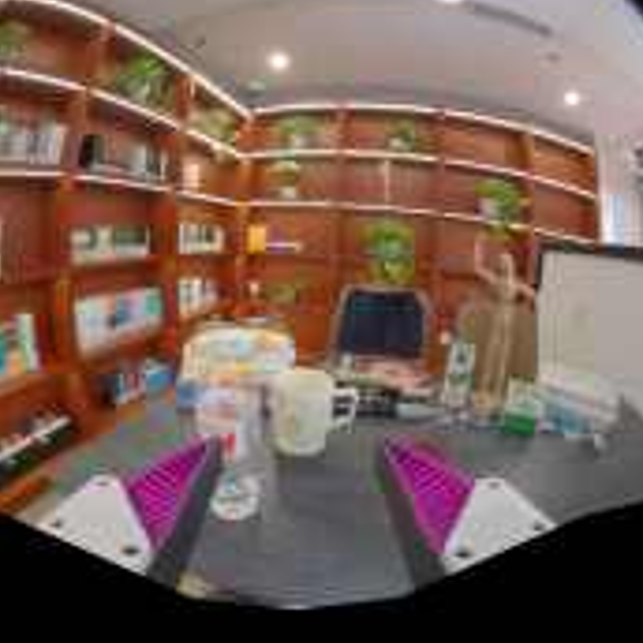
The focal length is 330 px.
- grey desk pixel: (319,532)
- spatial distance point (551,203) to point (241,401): 298.7 cm
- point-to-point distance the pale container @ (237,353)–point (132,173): 177.1 cm
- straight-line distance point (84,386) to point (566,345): 214.6 cm
